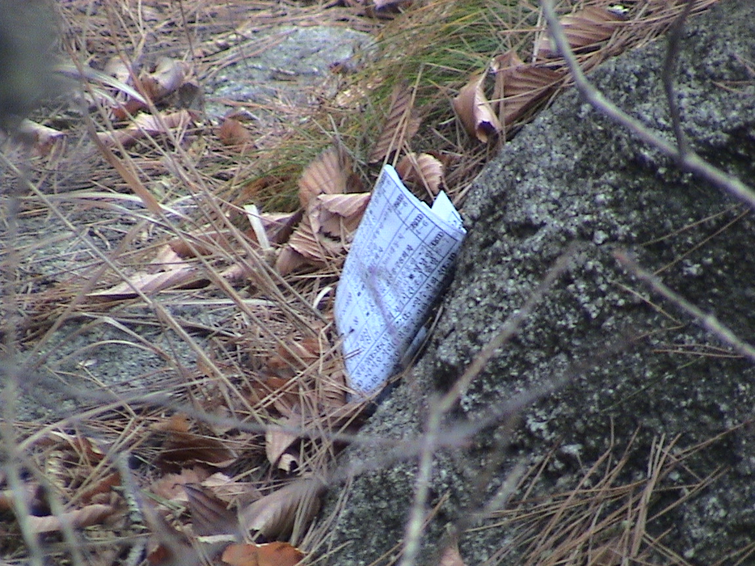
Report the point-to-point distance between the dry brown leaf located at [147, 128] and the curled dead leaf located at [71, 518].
I get 0.464m.
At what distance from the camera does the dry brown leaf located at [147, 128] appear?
The depth is 1.110m.
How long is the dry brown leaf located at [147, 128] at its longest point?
I'd put the dry brown leaf located at [147, 128] at 0.082m.
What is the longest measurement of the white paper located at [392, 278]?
It's 0.121m long.
